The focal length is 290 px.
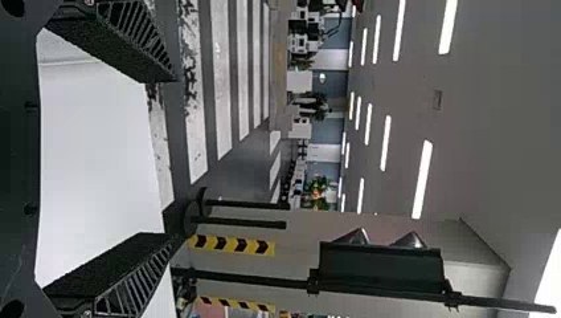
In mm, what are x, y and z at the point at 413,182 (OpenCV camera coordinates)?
(2112, 391, 4549)

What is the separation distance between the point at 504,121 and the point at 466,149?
2.088 ft

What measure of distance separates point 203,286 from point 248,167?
2340 mm

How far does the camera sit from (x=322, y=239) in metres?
2.687

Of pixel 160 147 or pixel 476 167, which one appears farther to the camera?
pixel 476 167

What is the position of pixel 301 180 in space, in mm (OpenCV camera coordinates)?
(760, 870, 10773)

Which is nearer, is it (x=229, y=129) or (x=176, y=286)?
(x=176, y=286)

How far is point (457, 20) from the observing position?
3.396 meters

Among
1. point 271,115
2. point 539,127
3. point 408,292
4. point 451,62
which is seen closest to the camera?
point 408,292

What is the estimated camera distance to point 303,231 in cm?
280.0

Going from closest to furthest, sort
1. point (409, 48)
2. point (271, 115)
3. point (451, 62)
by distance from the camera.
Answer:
1. point (451, 62)
2. point (409, 48)
3. point (271, 115)

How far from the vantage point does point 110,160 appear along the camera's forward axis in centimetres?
51.2

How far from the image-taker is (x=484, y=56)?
2785 mm

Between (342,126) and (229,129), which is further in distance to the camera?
(342,126)

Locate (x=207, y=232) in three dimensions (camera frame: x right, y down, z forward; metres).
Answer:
(-0.700, 0.712, 2.725)

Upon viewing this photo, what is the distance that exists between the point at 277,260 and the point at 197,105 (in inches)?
62.96

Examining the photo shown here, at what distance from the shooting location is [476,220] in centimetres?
277.1

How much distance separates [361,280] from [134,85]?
5.359 feet

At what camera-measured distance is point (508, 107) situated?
2402 mm

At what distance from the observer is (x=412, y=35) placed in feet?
16.490

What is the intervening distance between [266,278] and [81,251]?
4.622 feet

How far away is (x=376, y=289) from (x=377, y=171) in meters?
5.753

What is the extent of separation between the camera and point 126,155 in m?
0.554
